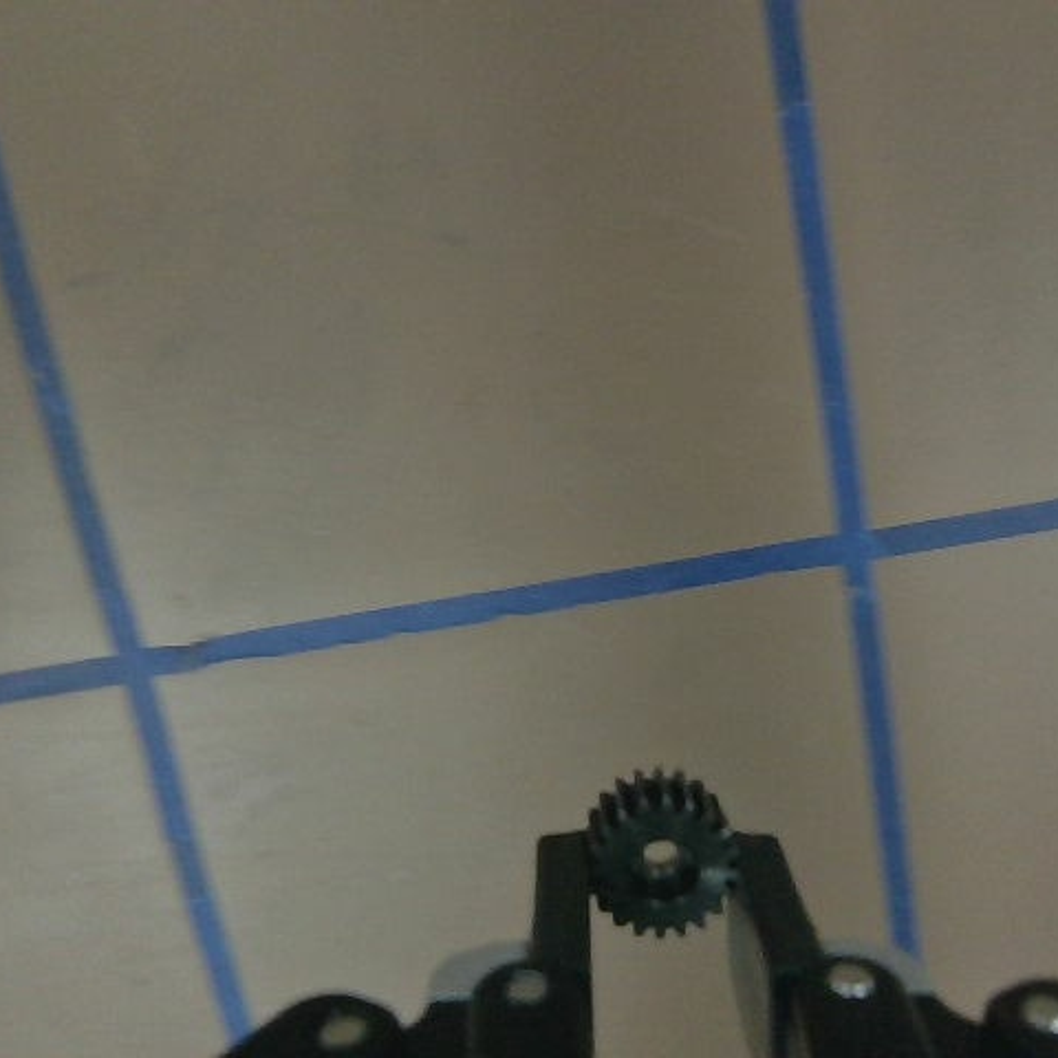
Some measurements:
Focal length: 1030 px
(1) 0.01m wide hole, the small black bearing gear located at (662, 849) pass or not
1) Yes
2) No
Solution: 2
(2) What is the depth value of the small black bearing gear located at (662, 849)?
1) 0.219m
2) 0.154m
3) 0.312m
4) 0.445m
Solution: 2
